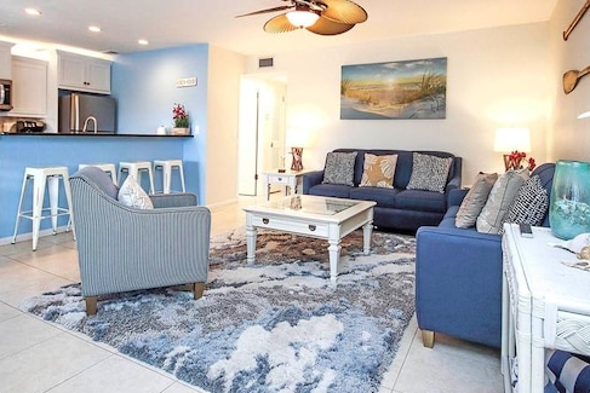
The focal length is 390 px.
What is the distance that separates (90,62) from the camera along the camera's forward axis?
6421 millimetres

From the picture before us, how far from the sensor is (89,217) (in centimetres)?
221

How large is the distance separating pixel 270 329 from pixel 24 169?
3242mm

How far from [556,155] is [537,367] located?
11.2ft

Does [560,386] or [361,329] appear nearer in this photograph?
[560,386]

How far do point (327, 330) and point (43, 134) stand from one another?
354 centimetres

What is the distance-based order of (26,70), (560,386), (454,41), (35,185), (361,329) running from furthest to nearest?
1. (26,70)
2. (454,41)
3. (35,185)
4. (361,329)
5. (560,386)

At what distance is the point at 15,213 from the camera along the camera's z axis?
3.93 m

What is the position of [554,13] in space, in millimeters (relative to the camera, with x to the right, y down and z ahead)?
(2651, -1869, 3914)

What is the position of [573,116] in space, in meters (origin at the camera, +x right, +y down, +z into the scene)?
(2.13, -0.61, 2.93)

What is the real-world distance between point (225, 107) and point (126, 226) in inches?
161

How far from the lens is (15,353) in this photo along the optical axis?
6.41 ft

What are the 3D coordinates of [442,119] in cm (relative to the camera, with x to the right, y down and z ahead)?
(187, -98, 489)

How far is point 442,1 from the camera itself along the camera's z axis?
12.4 ft

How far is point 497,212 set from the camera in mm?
2073

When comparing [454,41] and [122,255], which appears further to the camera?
[454,41]

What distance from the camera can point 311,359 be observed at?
73.7 inches

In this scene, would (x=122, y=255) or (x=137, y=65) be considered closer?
(x=122, y=255)

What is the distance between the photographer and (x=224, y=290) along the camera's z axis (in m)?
2.69

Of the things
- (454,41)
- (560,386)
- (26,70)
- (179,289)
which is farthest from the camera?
(26,70)

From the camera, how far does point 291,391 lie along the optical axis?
165cm

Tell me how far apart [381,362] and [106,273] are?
5.25 feet

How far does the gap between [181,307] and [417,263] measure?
4.72ft
